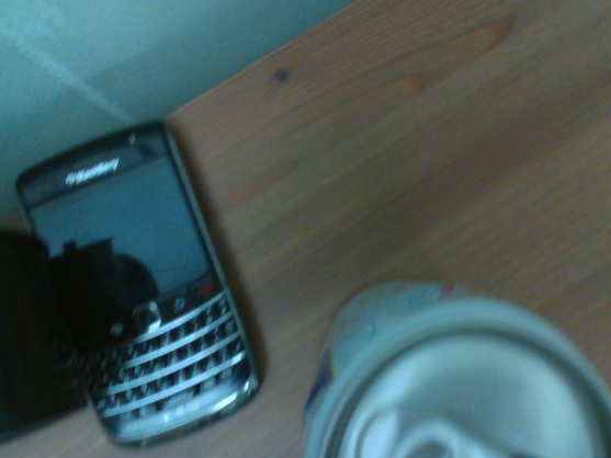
Please check if the black phone's width goes beyond 2 centimeters. Return a boolean. Answer: true
From the image, estimate how long the black phone really is. Report lengths in cm. Answer: approx. 10.8 centimeters
